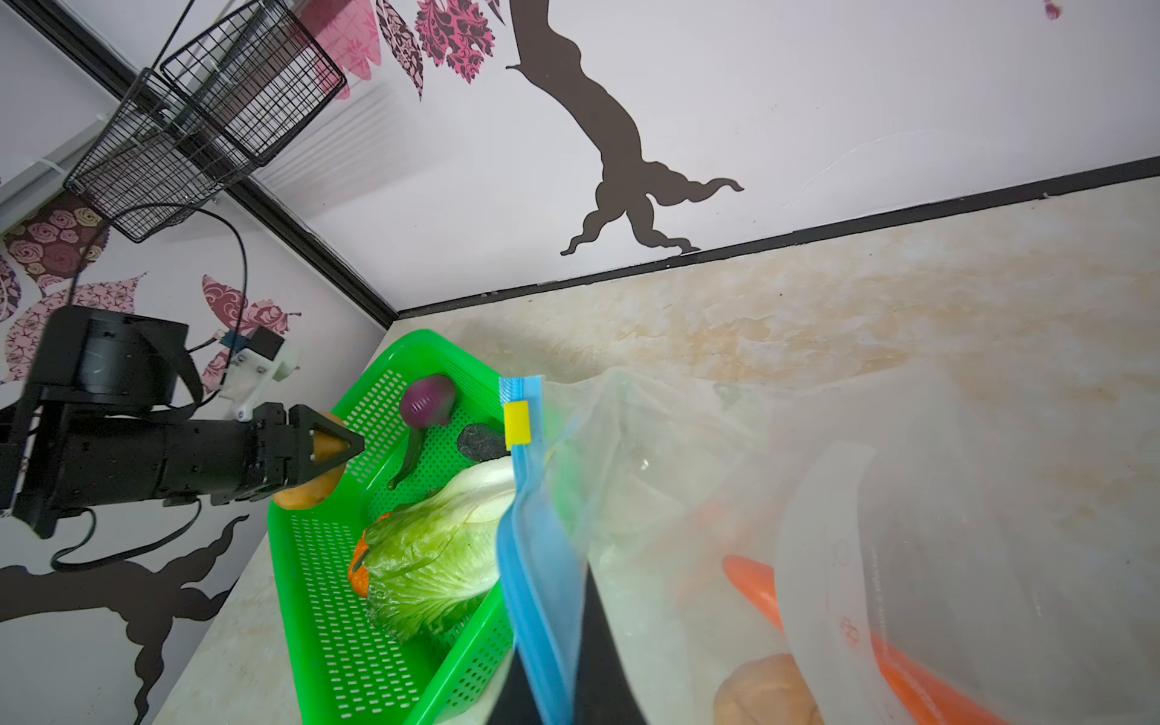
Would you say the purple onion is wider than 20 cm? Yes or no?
No

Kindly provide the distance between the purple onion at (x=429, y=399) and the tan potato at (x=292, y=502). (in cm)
17 cm

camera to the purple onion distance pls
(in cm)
50 cm

